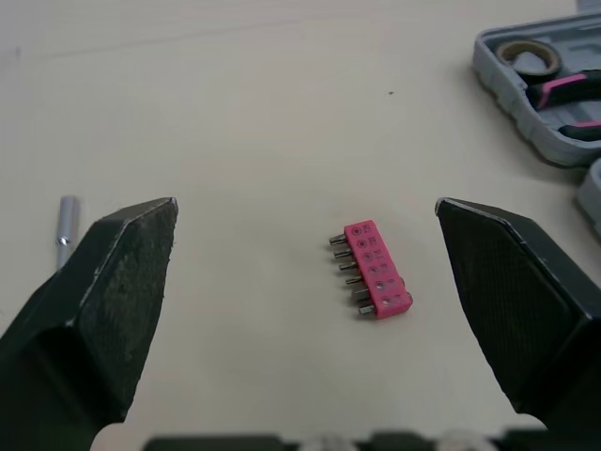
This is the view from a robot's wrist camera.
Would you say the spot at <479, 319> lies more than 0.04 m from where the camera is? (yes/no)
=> Yes.
